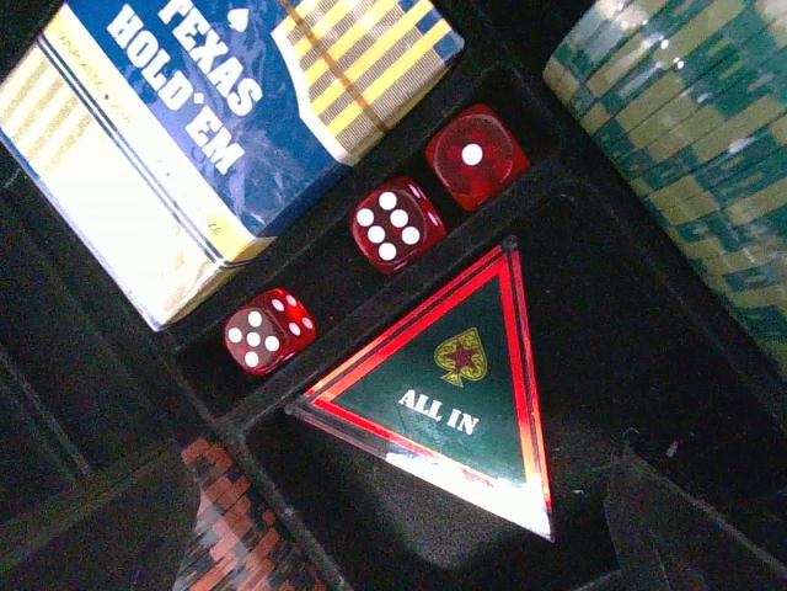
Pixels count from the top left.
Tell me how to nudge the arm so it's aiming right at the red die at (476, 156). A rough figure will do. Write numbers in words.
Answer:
One centimetre to the right, then six centimetres up.
